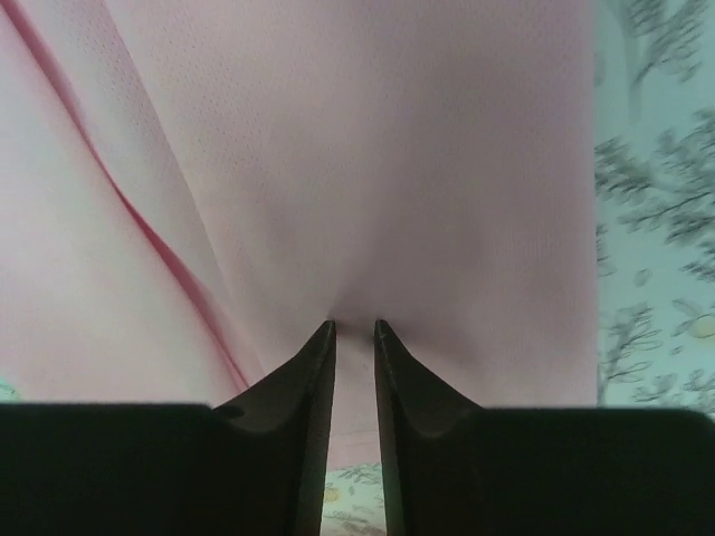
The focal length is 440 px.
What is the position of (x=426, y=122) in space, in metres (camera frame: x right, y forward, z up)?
(0.017, 0.110, 0.038)

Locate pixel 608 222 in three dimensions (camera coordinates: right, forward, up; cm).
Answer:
(6.7, 11.7, 1.3)

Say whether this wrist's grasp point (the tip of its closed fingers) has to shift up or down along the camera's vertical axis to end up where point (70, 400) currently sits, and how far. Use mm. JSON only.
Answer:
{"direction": "down", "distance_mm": 36}

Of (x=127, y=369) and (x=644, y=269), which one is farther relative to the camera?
(x=127, y=369)

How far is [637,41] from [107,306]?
0.571 feet

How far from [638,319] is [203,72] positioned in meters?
0.142

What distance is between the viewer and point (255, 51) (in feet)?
0.345

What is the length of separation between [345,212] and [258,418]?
0.227 feet

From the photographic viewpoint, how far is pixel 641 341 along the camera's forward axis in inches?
5.39

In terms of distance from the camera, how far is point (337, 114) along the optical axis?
0.111m

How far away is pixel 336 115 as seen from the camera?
0.111 metres

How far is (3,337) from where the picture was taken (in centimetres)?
17.0

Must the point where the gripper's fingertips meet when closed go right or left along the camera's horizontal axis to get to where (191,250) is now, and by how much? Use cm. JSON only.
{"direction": "left", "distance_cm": 5.2}

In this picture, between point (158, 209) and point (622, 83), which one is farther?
point (158, 209)

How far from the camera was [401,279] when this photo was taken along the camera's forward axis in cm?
13.6

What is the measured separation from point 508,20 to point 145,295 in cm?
13.6

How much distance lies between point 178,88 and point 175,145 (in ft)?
0.051

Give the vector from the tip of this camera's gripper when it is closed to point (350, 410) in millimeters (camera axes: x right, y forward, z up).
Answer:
(-2, 22, -34)

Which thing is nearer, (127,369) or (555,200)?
(555,200)

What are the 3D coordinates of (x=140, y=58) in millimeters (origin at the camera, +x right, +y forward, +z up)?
(-55, 110, 54)

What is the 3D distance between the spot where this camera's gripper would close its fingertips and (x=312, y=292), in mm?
20

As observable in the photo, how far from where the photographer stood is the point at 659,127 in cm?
10.2

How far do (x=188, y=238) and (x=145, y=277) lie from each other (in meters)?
0.024

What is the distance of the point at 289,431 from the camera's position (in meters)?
0.057

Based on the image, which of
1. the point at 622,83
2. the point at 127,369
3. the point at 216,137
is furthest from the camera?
the point at 127,369

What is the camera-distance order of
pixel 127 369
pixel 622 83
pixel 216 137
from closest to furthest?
1. pixel 622 83
2. pixel 216 137
3. pixel 127 369

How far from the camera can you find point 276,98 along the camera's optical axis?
0.111 metres
